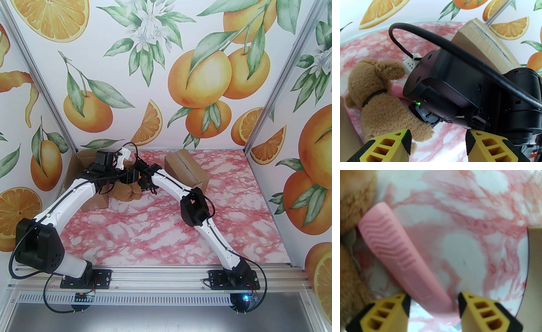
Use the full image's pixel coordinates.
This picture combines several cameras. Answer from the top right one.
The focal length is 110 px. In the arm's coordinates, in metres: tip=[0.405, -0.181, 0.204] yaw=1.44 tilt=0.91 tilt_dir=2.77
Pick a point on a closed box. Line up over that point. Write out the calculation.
Closed box: pixel (487, 47)
Spot straight below the gripper: (411, 126)
Error right in the image ≈ 0.140 m
Error up in the image ≈ 0.164 m
Image right, in the arm's axes = (cos(yaw), sin(yaw)) = (cos(1.44), sin(1.44)) = (0.130, 0.991)
Image up, in the arm's axes = (-sin(yaw), cos(yaw)) = (-0.991, 0.130)
Move = error right * image right + error up * image up = 0.140 * (0.130, 0.991) + 0.164 * (-0.991, 0.130) = (-0.144, 0.160) m
New position = tip + move = (0.405, -0.181) + (-0.144, 0.160) = (0.261, -0.021) m
Length of the move = sqrt((-0.144)^2 + 0.160^2) = 0.215 m
Lined up before moving (within 0.02 m)? 0.215 >= 0.02, so no
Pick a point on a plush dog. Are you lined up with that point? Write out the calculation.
Plush dog: pixel (379, 101)
Spot straight below the gripper: (411, 126)
Error right in the image ≈ -0.070 m
Error up in the image ≈ 0.040 m
Image right, in the arm's axes = (cos(yaw), sin(yaw)) = (cos(1.44), sin(1.44)) = (0.130, 0.991)
Image up, in the arm's axes = (-sin(yaw), cos(yaw)) = (-0.991, 0.130)
Move = error right * image right + error up * image up = -0.070 * (0.130, 0.991) + 0.040 * (-0.991, 0.130) = (-0.049, -0.064) m
New position = tip + move = (0.405, -0.181) + (-0.049, -0.064) = (0.356, -0.245) m
Length of the move = sqrt((-0.049)^2 + (-0.064)^2) = 0.081 m
Lined up (within 0.02 m)? 0.081 >= 0.02, so no
